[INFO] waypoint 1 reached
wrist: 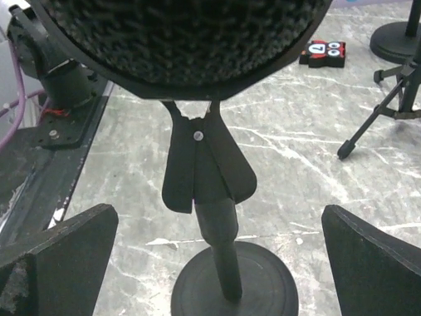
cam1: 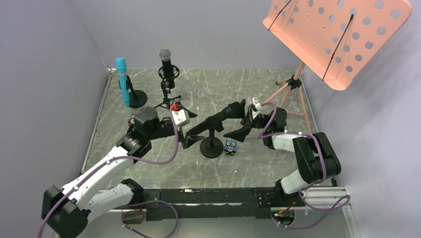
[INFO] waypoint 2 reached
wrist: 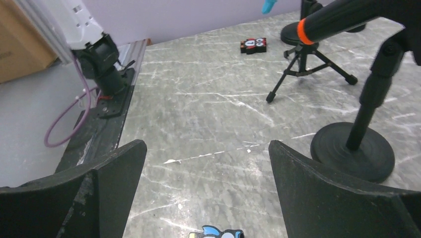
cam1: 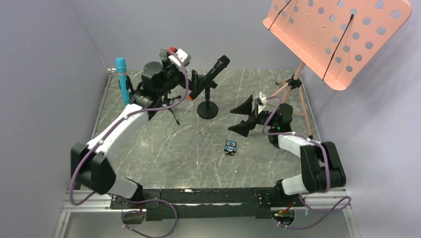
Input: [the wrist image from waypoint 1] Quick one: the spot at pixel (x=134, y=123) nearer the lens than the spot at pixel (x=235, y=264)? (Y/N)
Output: N
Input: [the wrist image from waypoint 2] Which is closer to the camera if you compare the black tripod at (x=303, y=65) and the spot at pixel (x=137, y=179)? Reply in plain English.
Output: That would be the spot at pixel (x=137, y=179).
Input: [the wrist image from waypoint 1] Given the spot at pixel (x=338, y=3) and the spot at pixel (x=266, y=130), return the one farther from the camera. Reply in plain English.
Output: I think the spot at pixel (x=338, y=3).
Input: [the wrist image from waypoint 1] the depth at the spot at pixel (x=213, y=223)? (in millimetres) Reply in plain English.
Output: The depth is 185 mm.
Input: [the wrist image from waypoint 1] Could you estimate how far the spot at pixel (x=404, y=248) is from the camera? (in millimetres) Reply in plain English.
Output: It's 92 mm away.
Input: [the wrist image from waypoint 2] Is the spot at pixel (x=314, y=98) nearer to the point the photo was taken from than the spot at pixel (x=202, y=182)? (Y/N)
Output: N
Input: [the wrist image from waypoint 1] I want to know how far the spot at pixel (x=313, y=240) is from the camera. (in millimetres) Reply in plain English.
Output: About 343 mm from the camera.
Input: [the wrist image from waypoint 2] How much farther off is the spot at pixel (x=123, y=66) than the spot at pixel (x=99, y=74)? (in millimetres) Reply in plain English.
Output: Around 171 mm, I think.
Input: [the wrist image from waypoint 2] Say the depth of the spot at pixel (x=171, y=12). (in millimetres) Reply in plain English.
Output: Roughly 722 mm from the viewpoint.
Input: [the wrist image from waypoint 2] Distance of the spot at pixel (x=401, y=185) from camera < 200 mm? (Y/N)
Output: N
